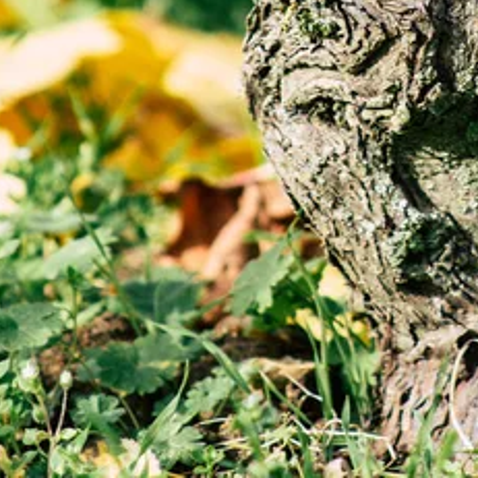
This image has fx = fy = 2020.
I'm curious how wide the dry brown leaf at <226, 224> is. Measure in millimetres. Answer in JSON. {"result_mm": 46}
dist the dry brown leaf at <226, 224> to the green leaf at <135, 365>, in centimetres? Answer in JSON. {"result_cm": 15.2}
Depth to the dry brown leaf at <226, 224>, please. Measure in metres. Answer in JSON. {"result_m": 0.753}
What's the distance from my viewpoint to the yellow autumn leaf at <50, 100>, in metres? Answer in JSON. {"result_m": 0.847}
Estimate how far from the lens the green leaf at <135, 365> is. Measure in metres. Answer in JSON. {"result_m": 0.605}
